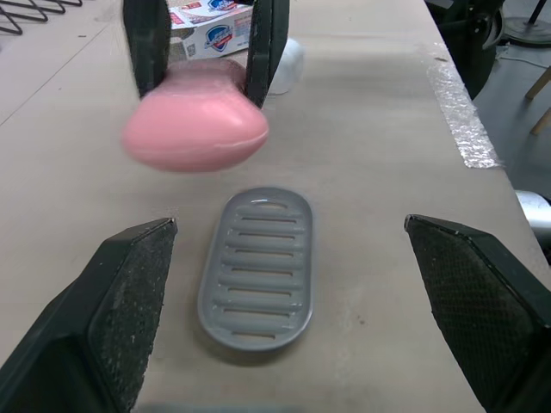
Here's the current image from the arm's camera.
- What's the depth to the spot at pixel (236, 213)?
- 20.4 cm.
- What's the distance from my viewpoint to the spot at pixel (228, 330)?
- 15.5 cm.
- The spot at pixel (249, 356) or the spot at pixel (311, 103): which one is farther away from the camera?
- The spot at pixel (311, 103).
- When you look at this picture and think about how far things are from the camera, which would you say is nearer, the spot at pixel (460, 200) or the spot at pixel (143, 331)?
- The spot at pixel (143, 331).
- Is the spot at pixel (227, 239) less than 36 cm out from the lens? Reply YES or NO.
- YES.
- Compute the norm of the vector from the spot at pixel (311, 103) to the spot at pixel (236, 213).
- 13.2 cm.
